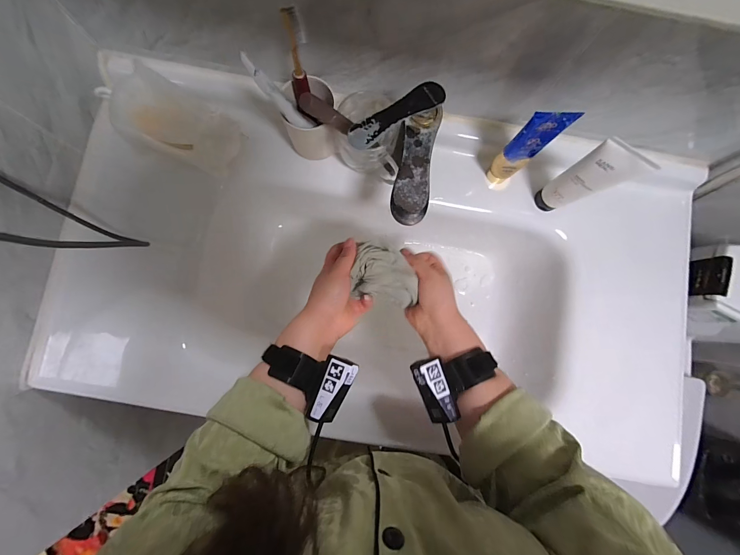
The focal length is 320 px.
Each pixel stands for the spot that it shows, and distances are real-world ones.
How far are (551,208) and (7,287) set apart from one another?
2.390ft

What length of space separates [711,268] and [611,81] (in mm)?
419

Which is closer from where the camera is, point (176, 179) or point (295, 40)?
point (295, 40)

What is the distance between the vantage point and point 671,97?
37.7 cm

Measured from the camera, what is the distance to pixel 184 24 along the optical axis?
39.9 centimetres

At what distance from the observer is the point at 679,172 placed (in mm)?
493

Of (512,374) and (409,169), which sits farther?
(512,374)

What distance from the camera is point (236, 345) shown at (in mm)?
497

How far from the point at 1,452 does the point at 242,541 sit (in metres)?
0.436

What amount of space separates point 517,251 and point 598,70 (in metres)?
0.285

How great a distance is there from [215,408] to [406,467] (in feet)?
0.691

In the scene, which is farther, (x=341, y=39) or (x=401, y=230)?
(x=401, y=230)

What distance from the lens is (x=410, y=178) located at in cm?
35.0

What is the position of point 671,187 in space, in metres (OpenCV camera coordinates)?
(0.466, -0.139, 0.500)

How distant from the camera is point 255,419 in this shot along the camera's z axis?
309 mm

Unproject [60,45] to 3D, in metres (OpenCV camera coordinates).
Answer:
(-0.388, -0.291, 0.405)

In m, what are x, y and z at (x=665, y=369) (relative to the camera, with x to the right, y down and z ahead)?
(0.437, 0.136, 0.478)

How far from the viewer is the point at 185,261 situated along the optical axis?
47.8 centimetres

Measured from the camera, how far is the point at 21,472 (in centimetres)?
44.5

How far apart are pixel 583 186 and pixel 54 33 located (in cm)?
68.1

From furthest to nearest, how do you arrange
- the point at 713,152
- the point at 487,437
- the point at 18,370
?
1. the point at 713,152
2. the point at 18,370
3. the point at 487,437

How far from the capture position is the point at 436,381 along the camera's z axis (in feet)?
1.146

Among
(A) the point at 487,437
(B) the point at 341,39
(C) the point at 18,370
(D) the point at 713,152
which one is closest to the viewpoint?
(A) the point at 487,437
